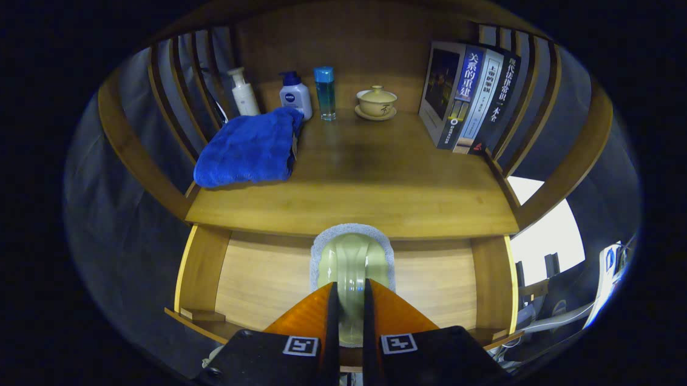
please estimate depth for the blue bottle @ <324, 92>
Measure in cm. About 35.2 cm from the camera.
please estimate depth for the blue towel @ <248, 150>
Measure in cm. About 26.4 cm from the camera.
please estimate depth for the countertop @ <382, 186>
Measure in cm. About 28.2 cm from the camera.
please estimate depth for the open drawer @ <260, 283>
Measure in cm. About 30.9 cm from the camera.
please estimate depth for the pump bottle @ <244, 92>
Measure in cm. About 33.6 cm from the camera.
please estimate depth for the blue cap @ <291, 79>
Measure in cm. About 32.6 cm from the camera.
